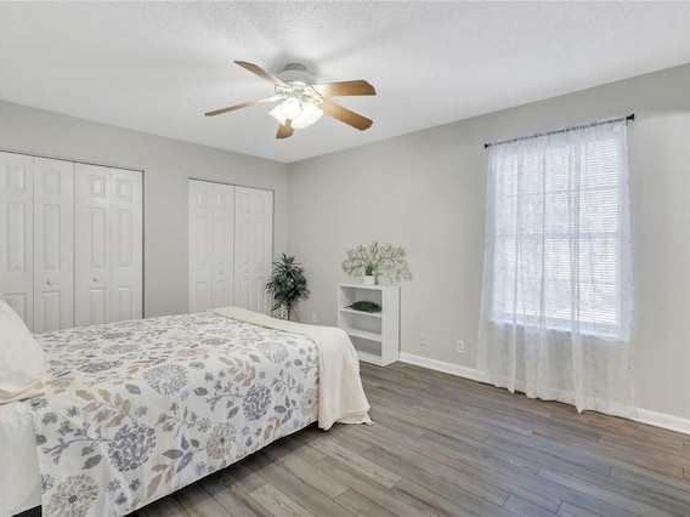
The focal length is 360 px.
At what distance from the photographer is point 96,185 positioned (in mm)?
3677

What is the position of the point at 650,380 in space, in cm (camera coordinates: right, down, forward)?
(229, 91, 271)

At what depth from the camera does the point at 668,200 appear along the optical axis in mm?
2631

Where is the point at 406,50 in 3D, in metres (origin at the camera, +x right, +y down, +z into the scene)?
(0.40, -1.35, 2.33)

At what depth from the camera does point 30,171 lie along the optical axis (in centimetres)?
329

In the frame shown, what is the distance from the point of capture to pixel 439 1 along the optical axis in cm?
187

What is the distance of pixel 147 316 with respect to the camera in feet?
13.3

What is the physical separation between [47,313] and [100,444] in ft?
8.27

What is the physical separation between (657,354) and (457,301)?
5.21 feet

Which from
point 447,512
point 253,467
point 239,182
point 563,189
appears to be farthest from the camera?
point 239,182

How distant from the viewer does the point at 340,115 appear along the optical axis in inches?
103

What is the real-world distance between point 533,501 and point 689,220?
7.28ft

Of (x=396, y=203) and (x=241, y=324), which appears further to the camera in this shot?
(x=396, y=203)

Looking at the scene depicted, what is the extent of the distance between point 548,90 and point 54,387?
385cm

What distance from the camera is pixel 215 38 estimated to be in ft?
7.17

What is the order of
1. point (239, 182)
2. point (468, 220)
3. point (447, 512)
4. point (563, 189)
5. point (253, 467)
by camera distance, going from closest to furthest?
point (447, 512)
point (253, 467)
point (563, 189)
point (468, 220)
point (239, 182)

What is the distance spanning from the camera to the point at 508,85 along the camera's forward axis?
9.40ft

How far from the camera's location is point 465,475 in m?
2.09

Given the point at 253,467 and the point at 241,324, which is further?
the point at 241,324

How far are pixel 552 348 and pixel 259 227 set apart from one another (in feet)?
12.7

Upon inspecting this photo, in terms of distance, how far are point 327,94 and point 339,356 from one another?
1.84m

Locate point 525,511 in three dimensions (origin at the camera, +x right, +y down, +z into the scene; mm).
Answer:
(904, 1269, 1808)

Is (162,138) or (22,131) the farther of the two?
(162,138)
